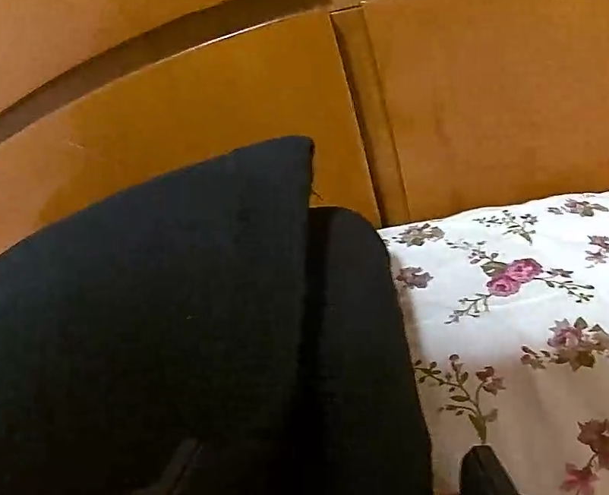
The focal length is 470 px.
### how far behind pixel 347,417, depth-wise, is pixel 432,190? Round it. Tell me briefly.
The gap is 0.17 m.

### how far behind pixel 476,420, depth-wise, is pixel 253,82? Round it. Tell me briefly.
The gap is 0.13 m.

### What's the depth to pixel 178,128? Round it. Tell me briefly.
0.27 m or so.

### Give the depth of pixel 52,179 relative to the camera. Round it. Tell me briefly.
About 0.29 m from the camera.

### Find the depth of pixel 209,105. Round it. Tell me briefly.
0.26 m, roughly.

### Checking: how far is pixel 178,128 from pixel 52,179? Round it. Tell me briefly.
Just about 0.10 m.

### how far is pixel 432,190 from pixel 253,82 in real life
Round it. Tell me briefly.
Roughly 0.13 m.

